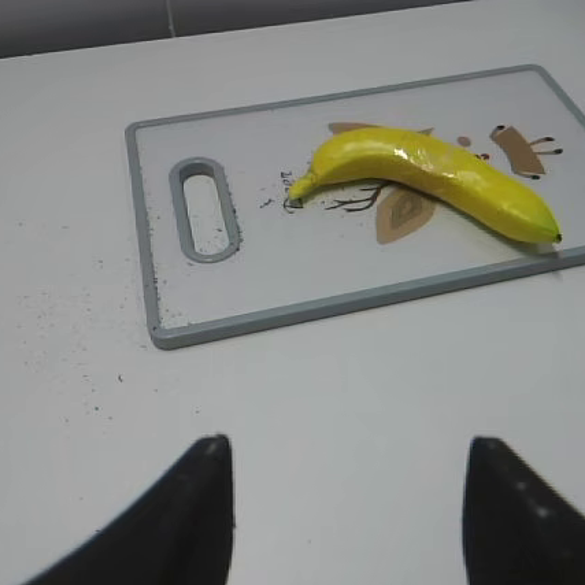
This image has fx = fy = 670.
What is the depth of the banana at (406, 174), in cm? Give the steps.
Actual size ≈ 15.6 cm
Edges: (312, 157), (542, 200)
Apparent size = √((542 − 312)² + (200 − 157)²) = 234 px
Distance from the camera = focal length × actual size / apparent size = 670 × 15.6 / 234 = 44.7 cm
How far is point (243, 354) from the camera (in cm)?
39.5
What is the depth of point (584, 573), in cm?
7.6
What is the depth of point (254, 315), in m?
0.402
